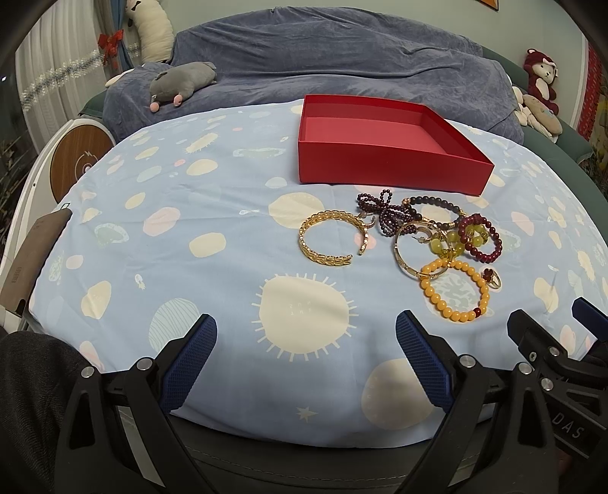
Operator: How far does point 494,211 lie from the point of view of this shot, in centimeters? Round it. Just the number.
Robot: 22
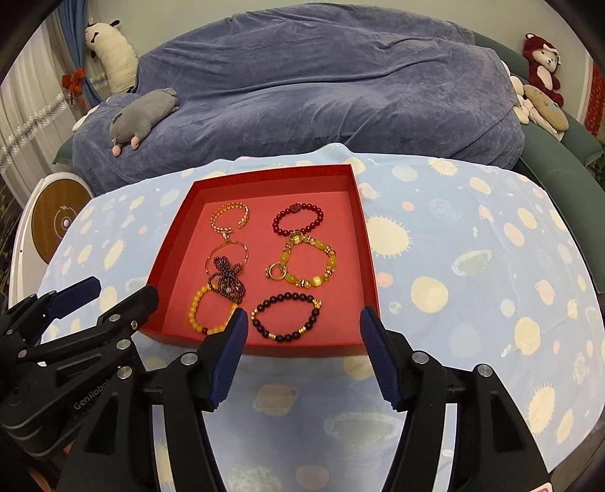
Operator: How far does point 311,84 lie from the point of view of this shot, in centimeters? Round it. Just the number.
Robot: 87
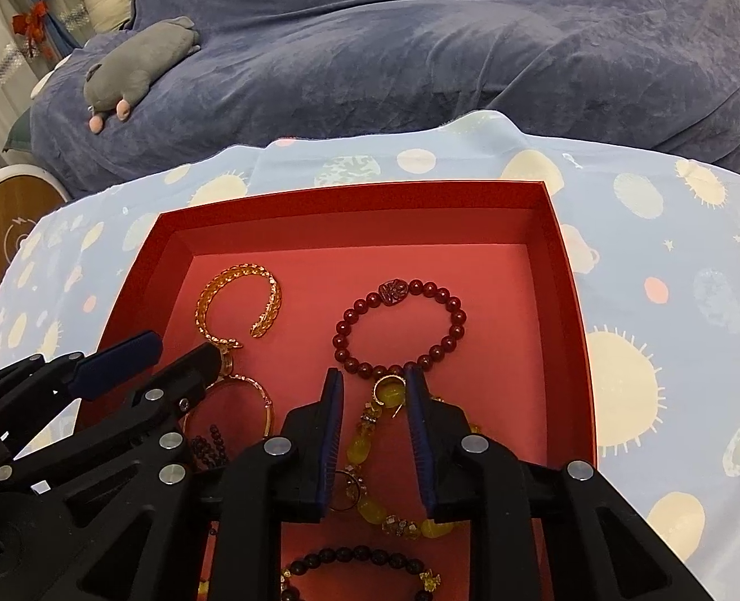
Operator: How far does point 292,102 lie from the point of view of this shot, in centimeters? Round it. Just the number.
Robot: 62
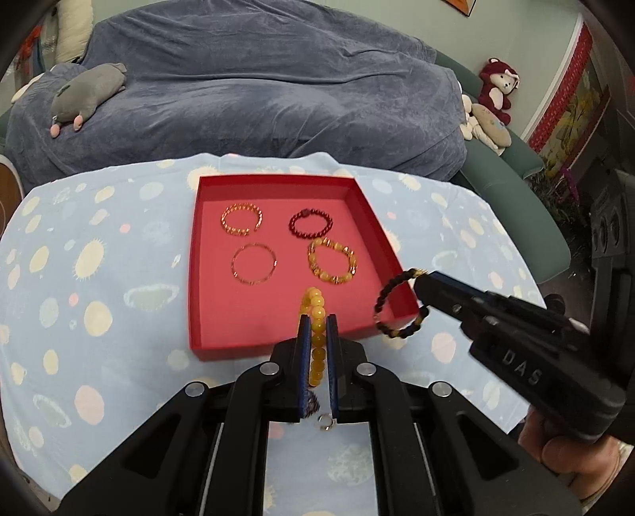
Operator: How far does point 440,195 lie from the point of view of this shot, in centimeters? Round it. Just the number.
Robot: 54
